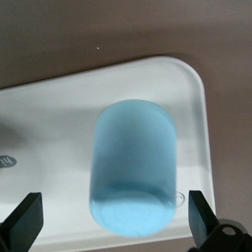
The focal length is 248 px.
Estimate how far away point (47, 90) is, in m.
0.21
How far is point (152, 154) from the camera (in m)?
0.16
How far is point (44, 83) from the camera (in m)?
0.21
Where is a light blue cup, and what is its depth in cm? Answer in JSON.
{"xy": [134, 166], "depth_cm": 15.2}
